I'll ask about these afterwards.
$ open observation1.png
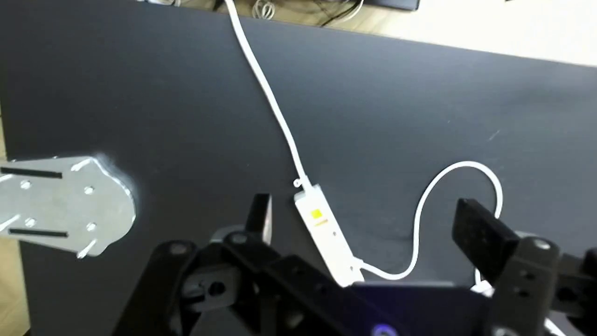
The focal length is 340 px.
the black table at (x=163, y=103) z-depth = 56.7cm
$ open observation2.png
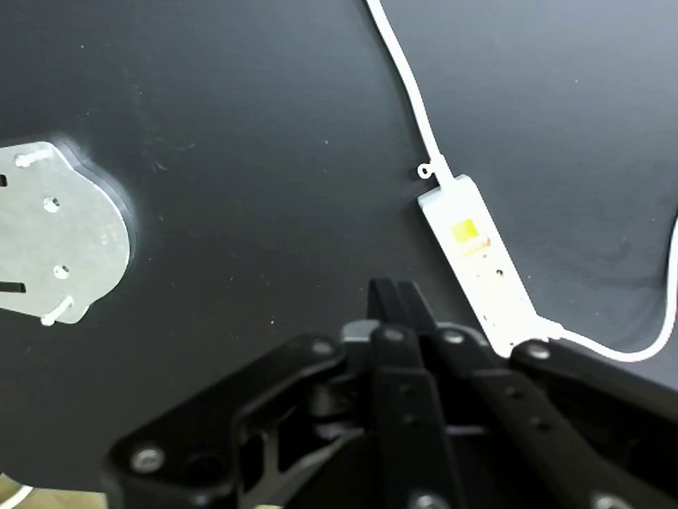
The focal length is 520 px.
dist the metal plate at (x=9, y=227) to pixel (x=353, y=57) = 37.4cm
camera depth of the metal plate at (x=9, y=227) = 49.7cm
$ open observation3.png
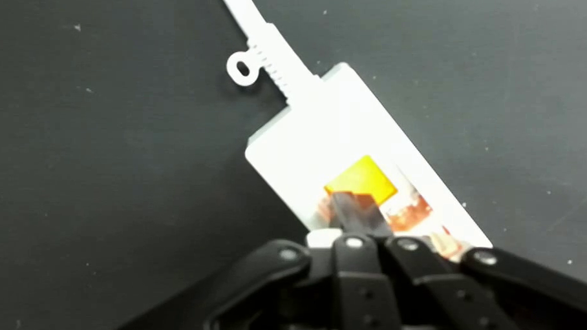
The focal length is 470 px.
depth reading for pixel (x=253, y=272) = 11.2cm
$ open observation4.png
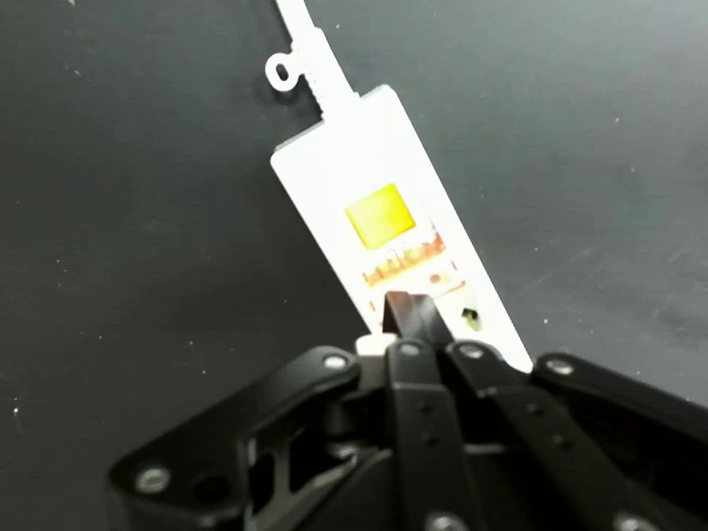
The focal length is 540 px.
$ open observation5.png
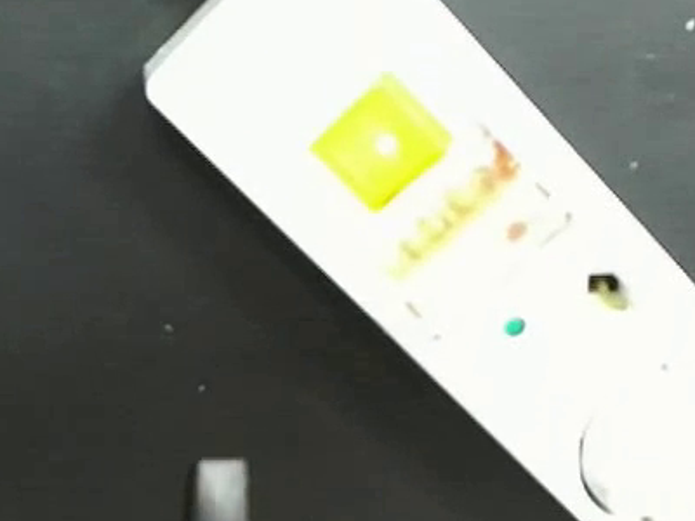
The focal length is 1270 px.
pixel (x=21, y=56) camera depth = 26.6cm
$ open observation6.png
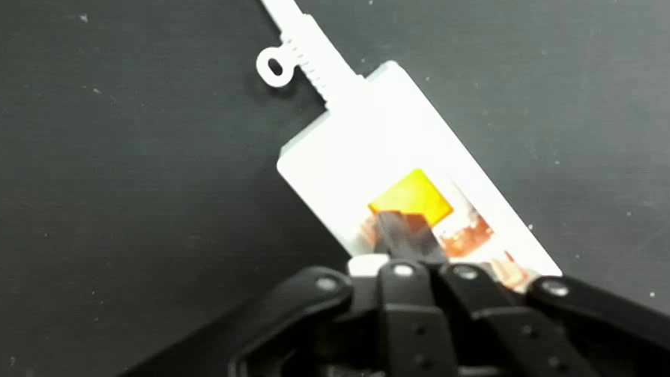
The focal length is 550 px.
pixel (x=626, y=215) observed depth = 21.5cm
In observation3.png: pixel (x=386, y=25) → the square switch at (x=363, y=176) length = 6.3cm
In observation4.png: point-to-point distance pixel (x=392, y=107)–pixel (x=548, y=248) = 9.6cm
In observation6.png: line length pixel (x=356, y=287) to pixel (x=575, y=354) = 5.1cm
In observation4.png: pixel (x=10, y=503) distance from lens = 28.4cm
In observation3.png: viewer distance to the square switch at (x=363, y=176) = 18.9cm
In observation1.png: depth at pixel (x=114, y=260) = 64.8cm
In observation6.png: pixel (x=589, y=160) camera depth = 20.9cm
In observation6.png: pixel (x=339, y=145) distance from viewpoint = 18.1cm
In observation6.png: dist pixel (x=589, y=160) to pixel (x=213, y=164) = 14.1cm
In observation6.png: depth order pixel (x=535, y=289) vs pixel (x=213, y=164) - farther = Pixel (x=213, y=164)
